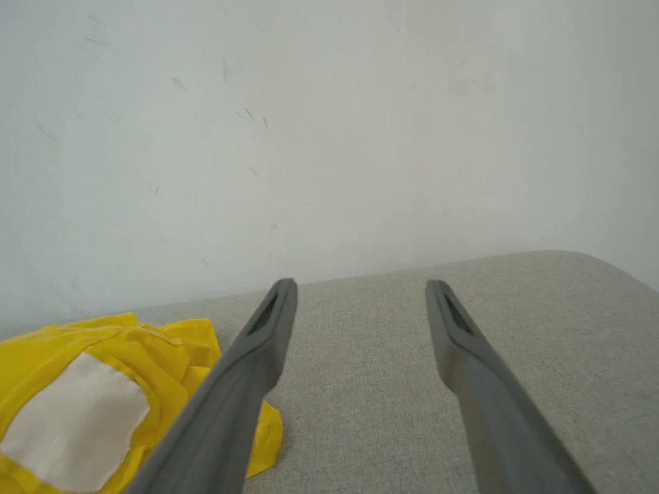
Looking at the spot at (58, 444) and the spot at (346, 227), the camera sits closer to the spot at (58, 444).
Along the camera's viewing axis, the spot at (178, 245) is 55 cm out.
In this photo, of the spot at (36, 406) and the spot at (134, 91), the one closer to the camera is the spot at (36, 406).
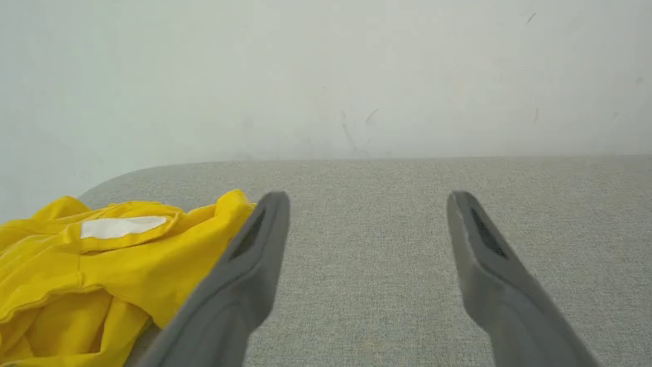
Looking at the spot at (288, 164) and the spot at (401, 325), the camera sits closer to the spot at (401, 325).
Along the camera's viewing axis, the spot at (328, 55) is 53 cm out.
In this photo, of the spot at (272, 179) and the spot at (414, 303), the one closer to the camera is the spot at (414, 303).
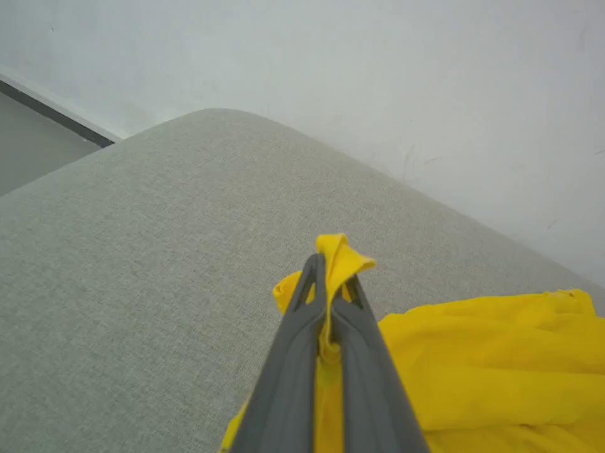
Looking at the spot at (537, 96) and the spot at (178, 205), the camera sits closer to the spot at (178, 205).
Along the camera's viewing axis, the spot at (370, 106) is 51 cm out.
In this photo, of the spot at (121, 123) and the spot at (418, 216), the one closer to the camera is the spot at (418, 216).
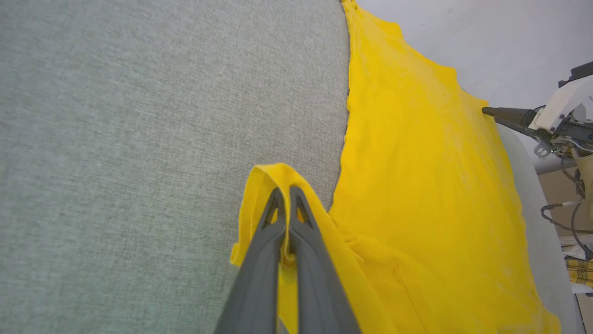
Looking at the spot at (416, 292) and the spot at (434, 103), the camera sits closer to the spot at (416, 292).
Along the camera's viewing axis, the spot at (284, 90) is 17 cm out.
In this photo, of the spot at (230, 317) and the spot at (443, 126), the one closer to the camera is the spot at (230, 317).
